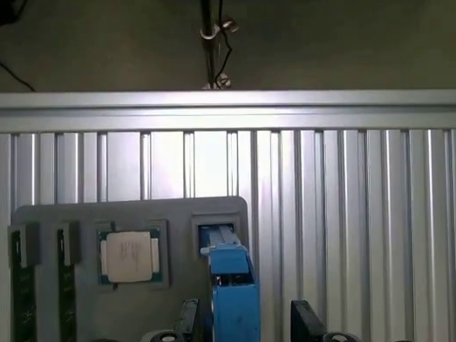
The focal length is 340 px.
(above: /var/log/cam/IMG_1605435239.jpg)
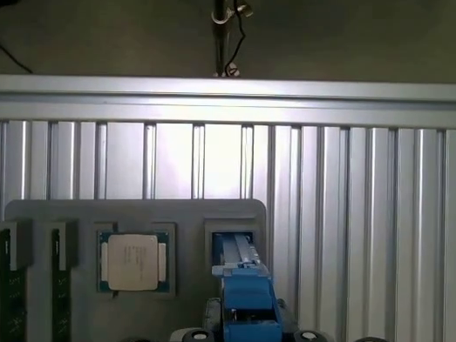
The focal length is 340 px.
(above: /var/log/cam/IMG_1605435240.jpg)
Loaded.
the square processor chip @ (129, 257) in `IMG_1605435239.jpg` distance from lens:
11in
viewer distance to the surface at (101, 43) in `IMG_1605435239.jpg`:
45in
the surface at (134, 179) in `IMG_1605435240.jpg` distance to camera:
11in
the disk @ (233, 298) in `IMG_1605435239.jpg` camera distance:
6in
